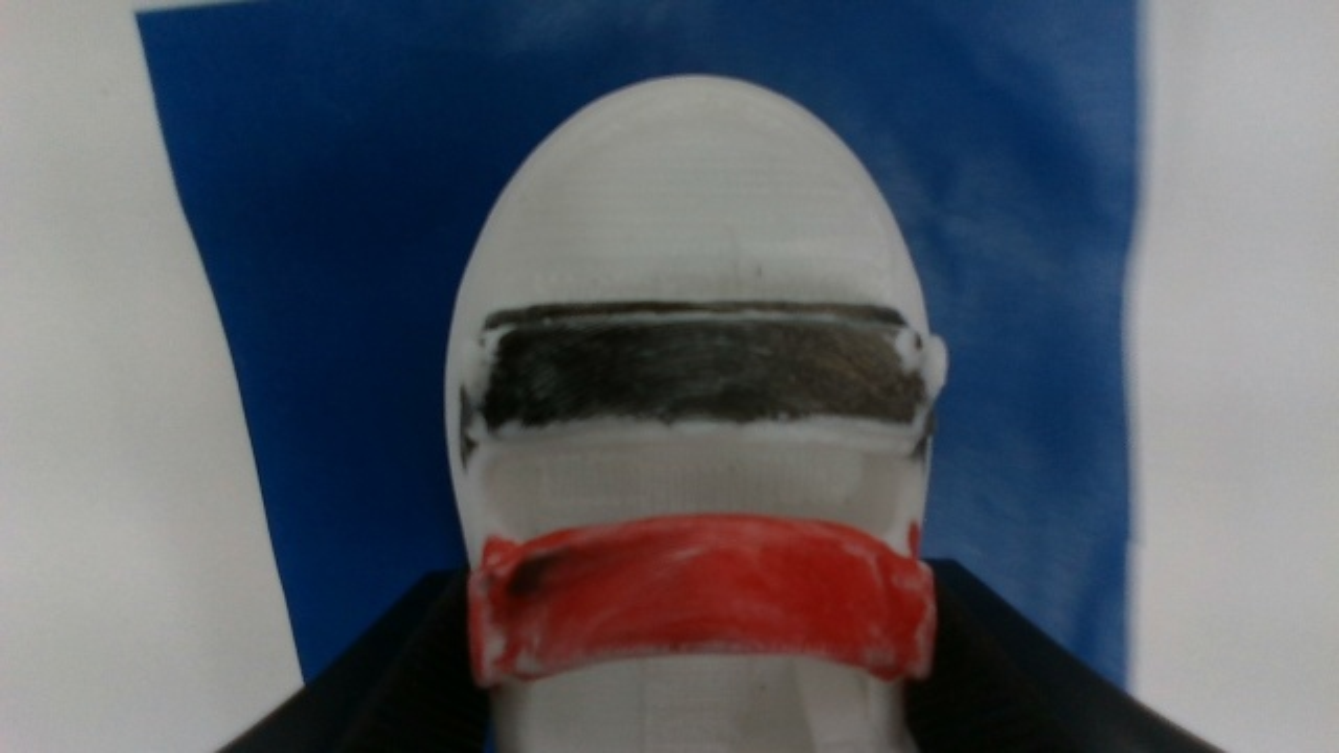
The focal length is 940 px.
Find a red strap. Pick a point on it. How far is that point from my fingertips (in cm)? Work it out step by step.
Where the fingertips would meet: pixel (714, 636), depth: about 11.9 cm
Red strap: pixel (681, 584), depth: about 8.1 cm
Forward = object depth - fingertip depth = 8.1 - 11.9 = -3.8 cm
Right of the fingertips: about -0.5 cm
Down from the fingertips: about -1.5 cm
Distance = sqrt(forward^2 + right^2 + down^2) = sqrt((-3.8)^2 + (-0.5)^2 + (-1.5)^2) = 4.1 cm
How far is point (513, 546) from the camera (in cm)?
9.0
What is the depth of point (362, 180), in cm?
13.2
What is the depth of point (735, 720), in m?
0.09
